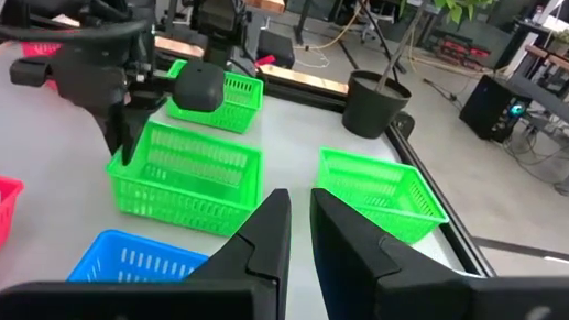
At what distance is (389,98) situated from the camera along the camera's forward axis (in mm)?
633

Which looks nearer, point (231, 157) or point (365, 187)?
point (231, 157)

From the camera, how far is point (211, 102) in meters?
0.309

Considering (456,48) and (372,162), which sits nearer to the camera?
(372,162)

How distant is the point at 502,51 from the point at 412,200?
491.2 cm

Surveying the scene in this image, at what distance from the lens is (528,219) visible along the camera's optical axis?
2288 millimetres

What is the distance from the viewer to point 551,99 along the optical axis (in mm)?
2930

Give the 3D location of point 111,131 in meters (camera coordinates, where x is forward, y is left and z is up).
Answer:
(0.340, 0.166, 0.027)

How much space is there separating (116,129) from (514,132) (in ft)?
12.793

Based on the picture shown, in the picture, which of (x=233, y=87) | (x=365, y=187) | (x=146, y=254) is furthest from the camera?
(x=233, y=87)

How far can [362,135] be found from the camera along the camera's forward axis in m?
0.686

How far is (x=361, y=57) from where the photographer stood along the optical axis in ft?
13.123

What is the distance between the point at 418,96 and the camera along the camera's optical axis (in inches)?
145.47

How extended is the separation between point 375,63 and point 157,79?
3979mm

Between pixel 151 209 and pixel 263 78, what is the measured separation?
435mm

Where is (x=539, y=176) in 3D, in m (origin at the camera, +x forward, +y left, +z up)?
(2.895, -2.014, -0.129)

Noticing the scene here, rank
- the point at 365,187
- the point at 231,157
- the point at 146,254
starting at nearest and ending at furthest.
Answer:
the point at 146,254, the point at 231,157, the point at 365,187

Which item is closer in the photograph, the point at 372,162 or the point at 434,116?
the point at 372,162

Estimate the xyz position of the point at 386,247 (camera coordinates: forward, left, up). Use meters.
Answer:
(0.072, -0.020, -0.017)

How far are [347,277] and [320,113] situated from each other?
657 mm

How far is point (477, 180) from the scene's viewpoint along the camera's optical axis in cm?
251.6

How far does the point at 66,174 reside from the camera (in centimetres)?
39.2

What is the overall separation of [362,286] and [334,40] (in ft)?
14.370
